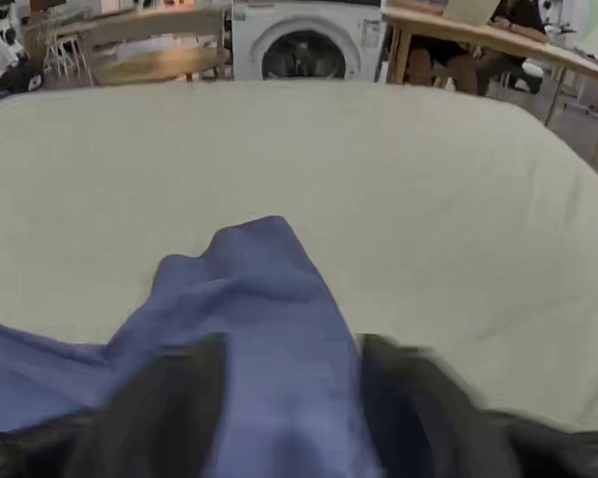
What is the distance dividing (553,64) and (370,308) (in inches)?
64.46

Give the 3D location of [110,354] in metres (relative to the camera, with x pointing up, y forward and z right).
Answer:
(-0.097, 0.220, -0.149)

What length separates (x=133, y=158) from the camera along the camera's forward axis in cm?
44.4

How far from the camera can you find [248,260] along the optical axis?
0.291 meters

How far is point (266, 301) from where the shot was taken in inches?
10.54

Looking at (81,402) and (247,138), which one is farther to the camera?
(247,138)

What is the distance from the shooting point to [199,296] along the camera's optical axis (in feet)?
0.866

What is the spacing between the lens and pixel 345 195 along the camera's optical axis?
398 millimetres

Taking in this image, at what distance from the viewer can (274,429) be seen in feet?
0.632

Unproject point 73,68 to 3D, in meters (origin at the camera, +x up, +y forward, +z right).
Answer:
(2.127, 3.058, -2.962)

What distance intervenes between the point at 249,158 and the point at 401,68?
3.573 ft

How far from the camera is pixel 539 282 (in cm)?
30.0

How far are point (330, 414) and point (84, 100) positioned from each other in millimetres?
891

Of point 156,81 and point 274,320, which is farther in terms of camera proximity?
point 156,81

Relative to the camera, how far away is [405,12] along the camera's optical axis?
43.84 inches

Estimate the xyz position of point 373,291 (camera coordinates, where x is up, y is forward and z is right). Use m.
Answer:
(-0.050, 0.292, 0.069)

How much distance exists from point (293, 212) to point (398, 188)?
0.503 ft

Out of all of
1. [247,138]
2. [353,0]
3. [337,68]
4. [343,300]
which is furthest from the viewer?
[337,68]

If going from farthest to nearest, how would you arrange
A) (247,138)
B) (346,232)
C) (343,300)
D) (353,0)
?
(353,0) > (247,138) > (346,232) > (343,300)

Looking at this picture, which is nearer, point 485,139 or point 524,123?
point 485,139

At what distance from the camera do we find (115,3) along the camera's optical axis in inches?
161.31

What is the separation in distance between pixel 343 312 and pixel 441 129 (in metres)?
0.482

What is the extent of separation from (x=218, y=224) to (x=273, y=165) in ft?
0.460
